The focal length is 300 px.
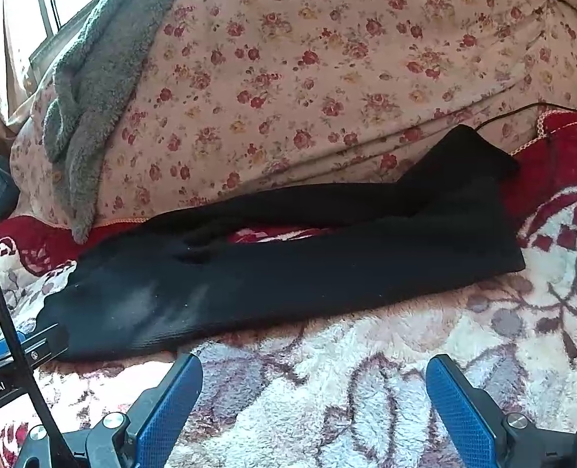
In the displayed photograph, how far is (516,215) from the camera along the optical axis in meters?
0.269

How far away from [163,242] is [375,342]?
288 mm

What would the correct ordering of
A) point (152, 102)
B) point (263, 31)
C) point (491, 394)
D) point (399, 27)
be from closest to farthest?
point (491, 394)
point (399, 27)
point (263, 31)
point (152, 102)

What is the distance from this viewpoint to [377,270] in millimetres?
227

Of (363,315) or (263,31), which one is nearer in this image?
(363,315)

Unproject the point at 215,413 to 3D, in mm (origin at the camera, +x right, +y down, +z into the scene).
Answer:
(-48, 111, 161)

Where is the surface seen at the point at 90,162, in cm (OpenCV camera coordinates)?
(-39.4, -15.7, 49.5)

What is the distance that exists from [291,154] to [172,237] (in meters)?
0.192

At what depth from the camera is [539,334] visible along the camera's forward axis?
0.152 meters

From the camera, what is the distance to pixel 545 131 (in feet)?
0.903

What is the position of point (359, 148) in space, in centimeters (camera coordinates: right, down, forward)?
(9.2, -11.5, 37.8)

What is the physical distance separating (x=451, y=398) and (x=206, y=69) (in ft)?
1.761

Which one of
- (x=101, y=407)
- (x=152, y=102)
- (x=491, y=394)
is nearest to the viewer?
(x=491, y=394)

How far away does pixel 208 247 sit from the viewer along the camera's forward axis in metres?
0.299

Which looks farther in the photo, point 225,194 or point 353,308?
point 225,194

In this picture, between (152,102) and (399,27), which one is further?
(152,102)

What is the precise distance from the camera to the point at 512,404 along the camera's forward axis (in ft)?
0.387

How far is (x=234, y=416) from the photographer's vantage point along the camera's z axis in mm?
158

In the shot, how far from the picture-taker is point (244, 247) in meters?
0.298

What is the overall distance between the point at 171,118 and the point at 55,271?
0.380m

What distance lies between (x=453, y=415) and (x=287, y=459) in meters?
0.104

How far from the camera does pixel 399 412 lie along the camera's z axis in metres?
0.140

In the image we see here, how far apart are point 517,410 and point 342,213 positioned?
0.263 metres
